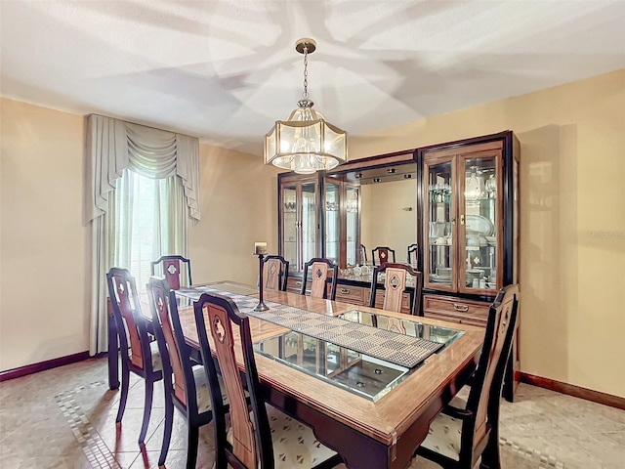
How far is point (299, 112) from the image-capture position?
7.07 feet

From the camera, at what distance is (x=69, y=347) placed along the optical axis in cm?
327

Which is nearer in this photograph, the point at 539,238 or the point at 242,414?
the point at 242,414

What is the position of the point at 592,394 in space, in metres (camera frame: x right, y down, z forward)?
(2.21, 1.26, 2.55)

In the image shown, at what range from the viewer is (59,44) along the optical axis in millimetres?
2061

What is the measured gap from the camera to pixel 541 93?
2766 millimetres

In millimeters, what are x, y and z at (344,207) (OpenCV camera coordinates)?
(398, -337, 4043)

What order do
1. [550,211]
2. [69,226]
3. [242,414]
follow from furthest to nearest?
[69,226] > [550,211] > [242,414]

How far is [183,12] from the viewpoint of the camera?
1.78m

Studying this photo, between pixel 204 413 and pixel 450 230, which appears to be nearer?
pixel 204 413

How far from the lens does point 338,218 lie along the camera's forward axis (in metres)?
4.06

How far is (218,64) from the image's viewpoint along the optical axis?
2324 millimetres

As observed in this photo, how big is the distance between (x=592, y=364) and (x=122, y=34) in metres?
4.11

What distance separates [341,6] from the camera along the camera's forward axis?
1.73 metres

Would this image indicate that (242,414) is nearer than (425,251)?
Yes

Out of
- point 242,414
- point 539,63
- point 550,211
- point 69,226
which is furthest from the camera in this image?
point 69,226

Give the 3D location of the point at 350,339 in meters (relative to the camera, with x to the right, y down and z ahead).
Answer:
(0.20, 0.55, 1.70)

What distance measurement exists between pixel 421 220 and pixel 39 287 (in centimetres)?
375

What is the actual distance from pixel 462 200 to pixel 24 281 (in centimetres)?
411

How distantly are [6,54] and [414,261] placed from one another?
371 cm

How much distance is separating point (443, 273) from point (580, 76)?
1.89m

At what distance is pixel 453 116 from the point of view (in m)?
3.24

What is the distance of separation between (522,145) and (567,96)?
1.52 ft
